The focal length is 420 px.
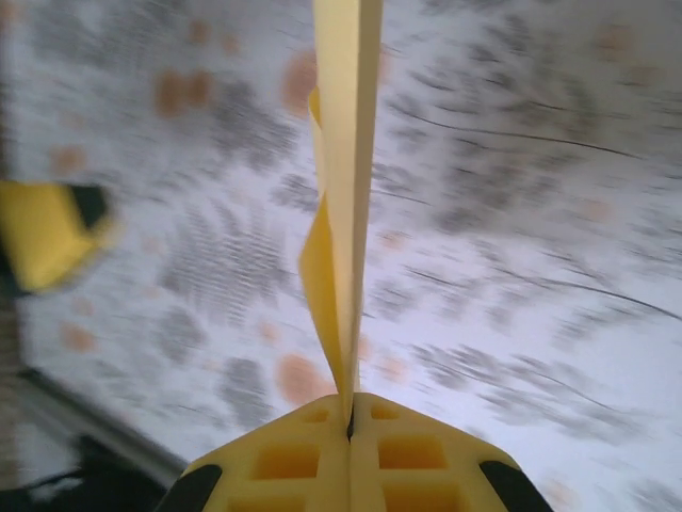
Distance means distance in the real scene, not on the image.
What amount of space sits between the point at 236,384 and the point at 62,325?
321mm

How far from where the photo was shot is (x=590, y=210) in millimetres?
176

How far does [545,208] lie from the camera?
18.6 cm

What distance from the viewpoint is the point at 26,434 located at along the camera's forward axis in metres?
0.609

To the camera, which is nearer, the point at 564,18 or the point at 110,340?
the point at 564,18

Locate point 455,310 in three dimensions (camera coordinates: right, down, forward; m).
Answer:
(0.058, 0.029, 0.215)

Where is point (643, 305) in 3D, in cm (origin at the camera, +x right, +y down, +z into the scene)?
(12.2, 2.0, 16.8)

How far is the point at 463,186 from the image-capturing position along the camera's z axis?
0.206 m

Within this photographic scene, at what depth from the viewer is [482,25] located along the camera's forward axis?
19.2cm

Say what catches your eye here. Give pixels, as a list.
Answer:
- paper (345,160)

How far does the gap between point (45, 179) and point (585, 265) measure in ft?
1.851

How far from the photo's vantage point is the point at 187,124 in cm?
32.5

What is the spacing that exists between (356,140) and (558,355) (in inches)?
6.73

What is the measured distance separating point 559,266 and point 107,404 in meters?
0.482

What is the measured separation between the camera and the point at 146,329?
0.392 meters

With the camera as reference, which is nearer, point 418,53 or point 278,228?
point 418,53

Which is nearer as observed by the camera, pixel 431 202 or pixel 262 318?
pixel 431 202

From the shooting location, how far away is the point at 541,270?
7.46 inches
